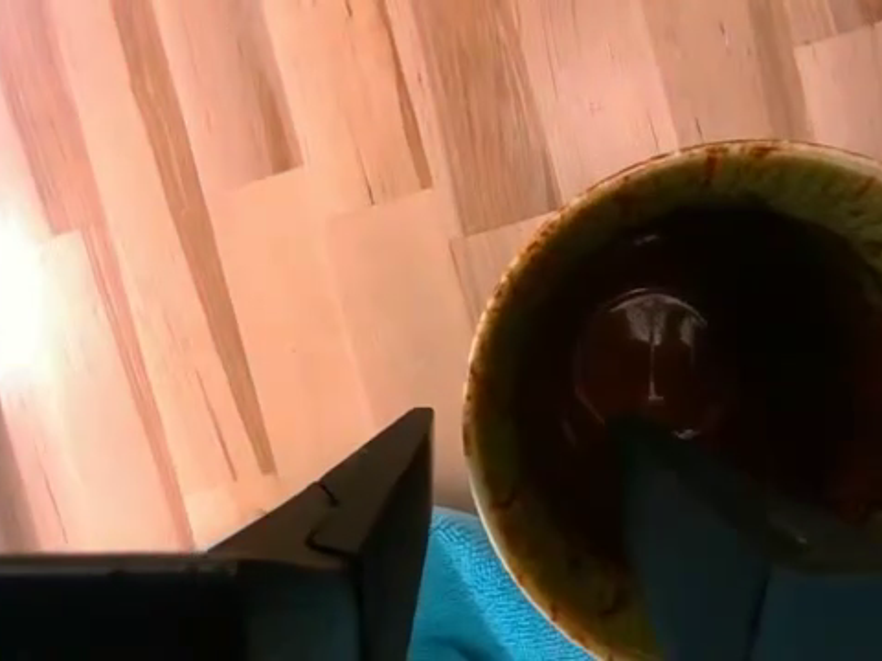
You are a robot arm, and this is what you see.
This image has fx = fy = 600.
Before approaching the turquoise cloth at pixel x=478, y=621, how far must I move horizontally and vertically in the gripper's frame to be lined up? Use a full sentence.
The in-plane displacement from the gripper axis to the turquoise cloth at pixel x=478, y=621 amounts to 1.0 cm left and 10.9 cm down.
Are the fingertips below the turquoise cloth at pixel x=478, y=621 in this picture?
No.
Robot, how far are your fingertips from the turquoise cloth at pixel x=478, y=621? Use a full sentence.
Distance from the claw tips to the turquoise cloth at pixel x=478, y=621 is estimated at 12.6 cm.
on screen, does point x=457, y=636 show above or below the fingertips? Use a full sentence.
Point x=457, y=636 appears below the fingertips in the camera image.
